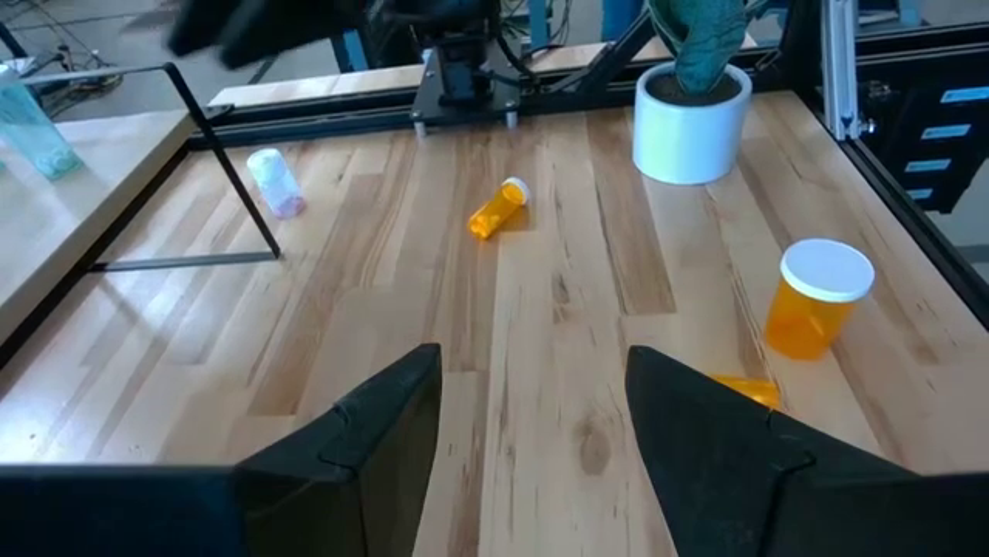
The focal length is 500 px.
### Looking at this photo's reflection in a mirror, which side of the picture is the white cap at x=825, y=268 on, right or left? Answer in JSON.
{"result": "left"}

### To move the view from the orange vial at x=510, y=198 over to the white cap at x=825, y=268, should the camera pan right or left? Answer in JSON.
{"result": "right"}

